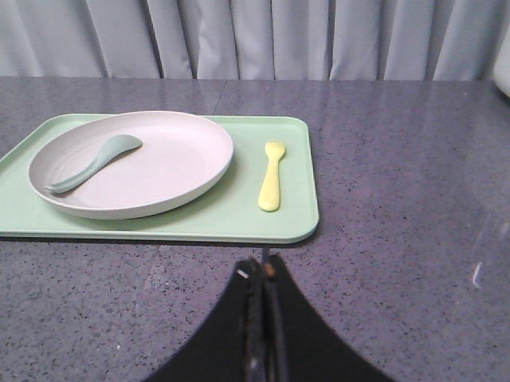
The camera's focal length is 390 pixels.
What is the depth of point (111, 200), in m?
0.42
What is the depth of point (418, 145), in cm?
52.0
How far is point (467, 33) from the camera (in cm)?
67.6
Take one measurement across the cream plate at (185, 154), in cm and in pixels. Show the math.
True size ≈ 21.7 cm
Edge pixels: (31, 183), (233, 147)
Size in the image = sqrt((233 - 31)^2 + (183 - 147)^2) = 205 px
